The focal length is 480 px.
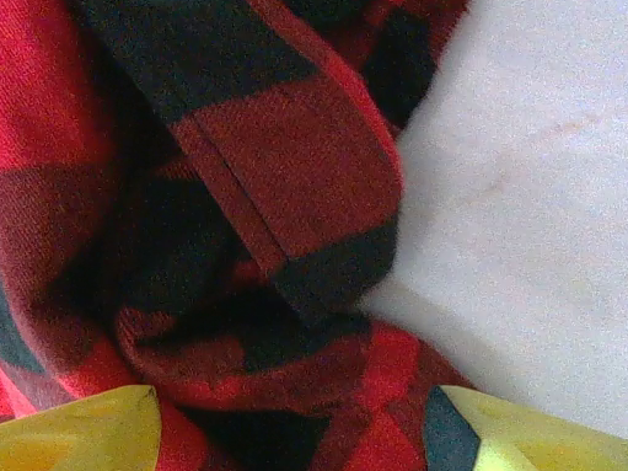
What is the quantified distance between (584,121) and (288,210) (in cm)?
7.5

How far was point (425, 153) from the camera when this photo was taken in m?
0.132

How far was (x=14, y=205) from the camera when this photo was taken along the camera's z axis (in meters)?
0.086

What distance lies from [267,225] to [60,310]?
0.045 metres

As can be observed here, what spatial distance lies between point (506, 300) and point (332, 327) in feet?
0.150

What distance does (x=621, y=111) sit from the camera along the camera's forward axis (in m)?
0.115

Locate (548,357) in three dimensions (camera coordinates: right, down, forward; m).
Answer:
(0.059, 0.031, 0.125)

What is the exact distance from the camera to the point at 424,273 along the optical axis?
13.4 cm

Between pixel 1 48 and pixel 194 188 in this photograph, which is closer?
pixel 1 48

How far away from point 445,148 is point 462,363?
58 mm

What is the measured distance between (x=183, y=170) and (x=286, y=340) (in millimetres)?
48

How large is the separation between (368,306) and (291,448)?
4.6 cm

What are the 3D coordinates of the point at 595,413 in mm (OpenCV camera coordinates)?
(69, 44, 122)

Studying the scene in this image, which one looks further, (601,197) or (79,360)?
(601,197)

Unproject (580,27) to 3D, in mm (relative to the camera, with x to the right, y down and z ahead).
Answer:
(63, -49, 117)

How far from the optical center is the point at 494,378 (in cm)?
13.0

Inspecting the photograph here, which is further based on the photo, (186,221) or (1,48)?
(186,221)

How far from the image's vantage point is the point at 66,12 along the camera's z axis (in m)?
0.085

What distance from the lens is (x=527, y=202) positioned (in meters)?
0.124

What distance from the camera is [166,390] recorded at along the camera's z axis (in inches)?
4.21

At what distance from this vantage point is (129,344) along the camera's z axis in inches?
4.01
